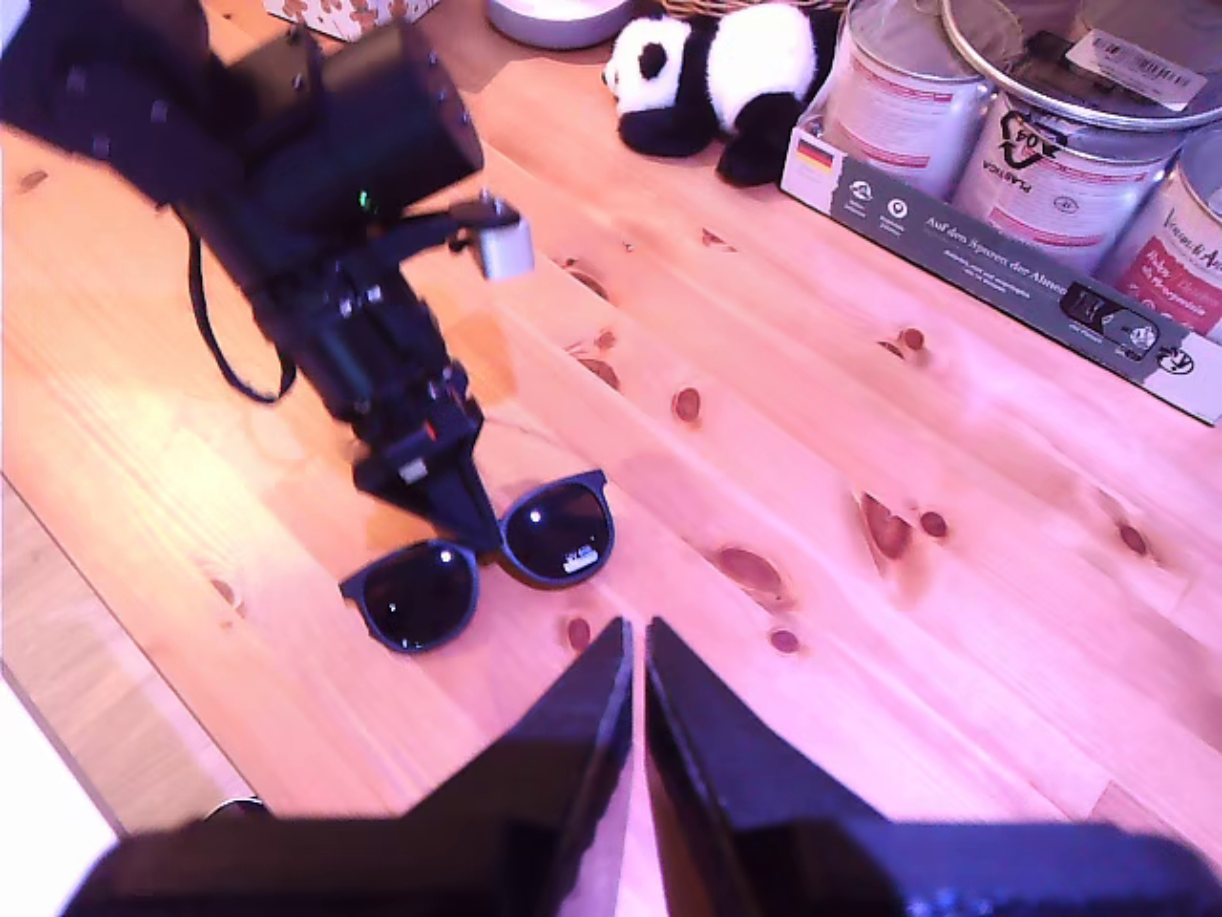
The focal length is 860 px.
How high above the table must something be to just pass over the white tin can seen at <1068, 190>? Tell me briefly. It reaches 11.8 cm.
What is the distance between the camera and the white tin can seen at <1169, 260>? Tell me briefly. The white tin can seen at <1169, 260> sits about 46.4 cm away.
